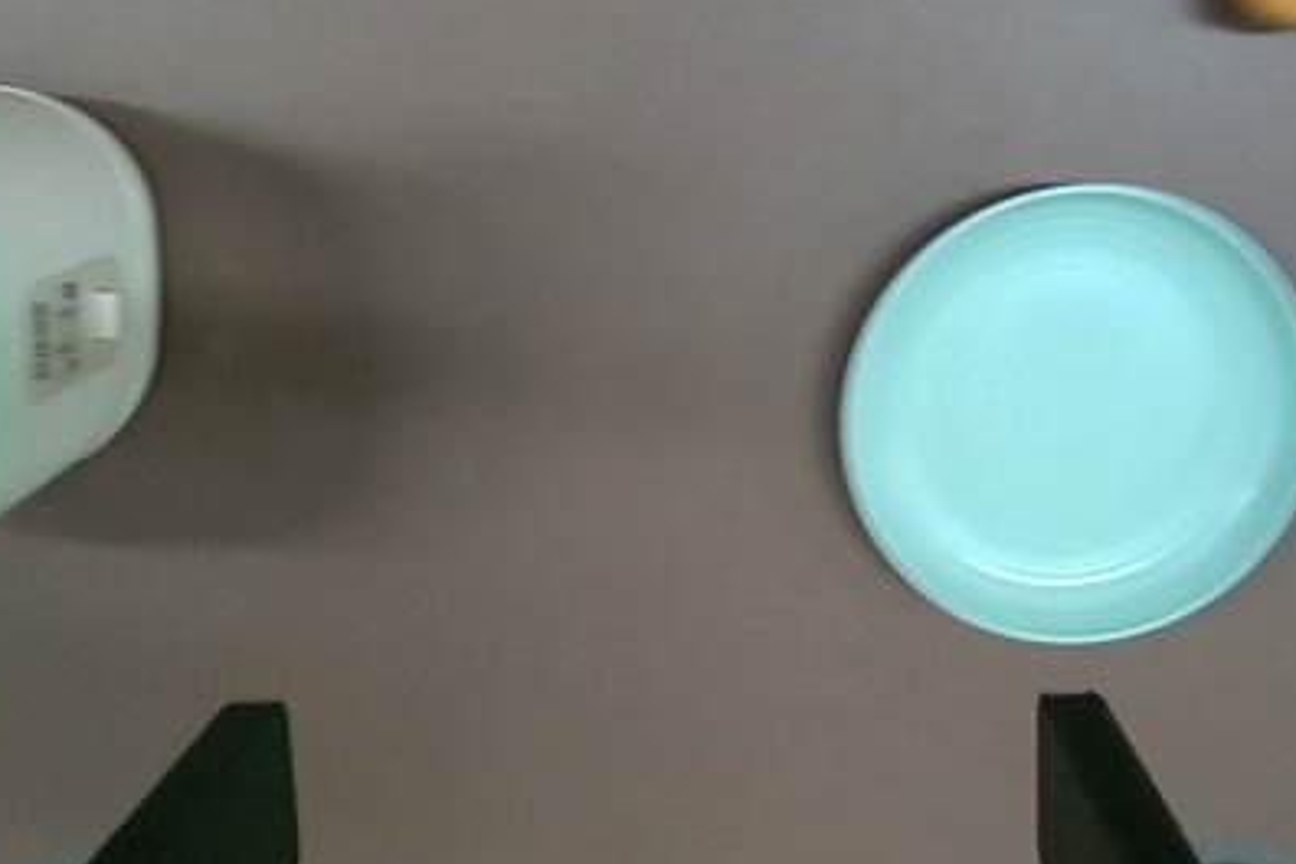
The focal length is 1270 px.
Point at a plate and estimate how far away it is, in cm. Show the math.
Position in the image: (1081, 427)
Edge pixels: (1083, 184), (1083, 639)
Size in the image = 639 - 184 = 455 px
True size ~ 19.8 cm
Depth = focal length * true size / size in the image = 1270 * 19.8 / 455 = 55.3 cm
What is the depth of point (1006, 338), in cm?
53.5
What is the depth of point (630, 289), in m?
0.540
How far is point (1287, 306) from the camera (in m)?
0.520
